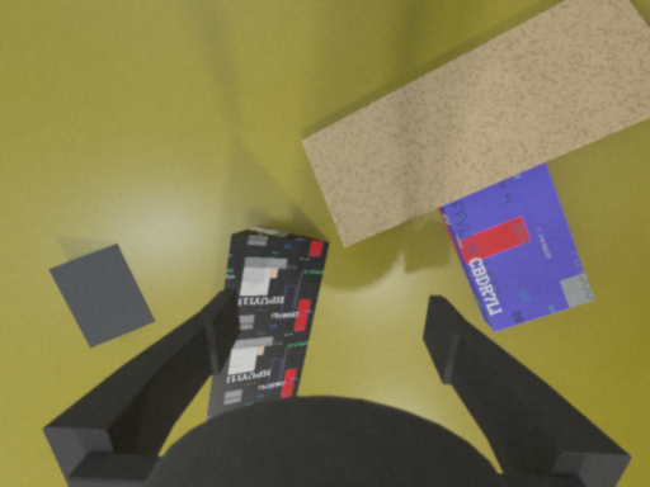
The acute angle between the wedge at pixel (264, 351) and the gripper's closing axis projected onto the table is 80 degrees.
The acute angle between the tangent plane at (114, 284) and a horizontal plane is 18 degrees.
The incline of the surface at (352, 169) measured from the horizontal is 17 degrees.
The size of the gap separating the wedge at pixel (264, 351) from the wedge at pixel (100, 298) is 72 millimeters.
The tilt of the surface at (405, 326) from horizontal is 0 degrees.
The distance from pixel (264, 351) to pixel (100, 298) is 140 millimeters.
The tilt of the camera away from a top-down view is 14 degrees.
